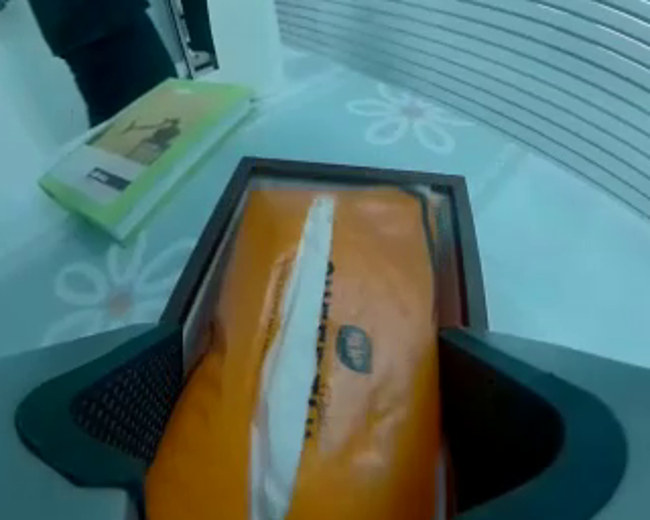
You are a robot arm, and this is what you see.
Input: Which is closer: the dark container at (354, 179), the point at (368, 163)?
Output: The dark container at (354, 179).
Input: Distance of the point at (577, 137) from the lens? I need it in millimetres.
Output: 295 millimetres.
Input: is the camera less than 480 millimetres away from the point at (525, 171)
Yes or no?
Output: Yes.
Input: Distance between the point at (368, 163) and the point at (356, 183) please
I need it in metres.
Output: 0.140 metres.
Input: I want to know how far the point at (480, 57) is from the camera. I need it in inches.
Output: 12.7 inches.
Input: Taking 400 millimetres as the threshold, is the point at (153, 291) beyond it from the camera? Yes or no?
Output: No.
